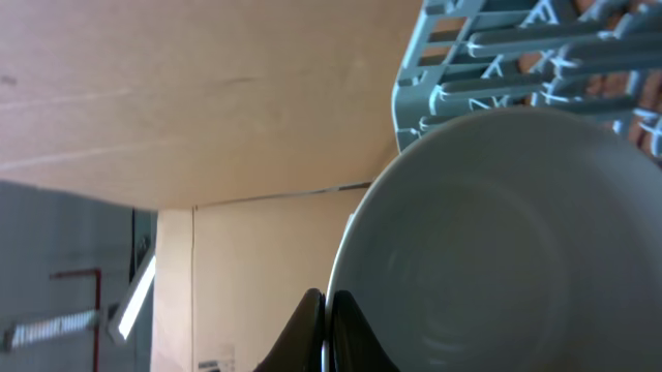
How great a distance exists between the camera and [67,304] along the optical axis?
2.689 metres

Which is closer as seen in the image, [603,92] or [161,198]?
[603,92]

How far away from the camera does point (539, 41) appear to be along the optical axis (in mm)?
201

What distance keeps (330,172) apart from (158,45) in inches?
24.12

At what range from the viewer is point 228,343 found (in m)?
1.144

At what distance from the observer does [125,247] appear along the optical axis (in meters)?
2.800

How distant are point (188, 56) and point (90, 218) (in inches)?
120.92

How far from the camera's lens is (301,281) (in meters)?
1.184

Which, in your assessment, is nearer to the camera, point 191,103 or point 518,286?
point 518,286

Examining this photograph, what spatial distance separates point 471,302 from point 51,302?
352.3 centimetres

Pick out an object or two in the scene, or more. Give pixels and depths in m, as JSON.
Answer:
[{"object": "bowl", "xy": [517, 238], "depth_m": 0.123}]

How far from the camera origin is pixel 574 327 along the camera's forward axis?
12.1 centimetres

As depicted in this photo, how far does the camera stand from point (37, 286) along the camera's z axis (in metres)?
2.538

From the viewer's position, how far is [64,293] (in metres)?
2.694

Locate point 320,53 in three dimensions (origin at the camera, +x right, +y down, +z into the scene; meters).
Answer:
(-0.010, -0.160, 0.408)

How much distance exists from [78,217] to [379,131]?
3.068 meters

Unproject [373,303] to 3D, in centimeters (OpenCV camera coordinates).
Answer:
(1.6, 4.1, 11.6)

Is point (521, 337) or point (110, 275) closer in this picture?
point (521, 337)
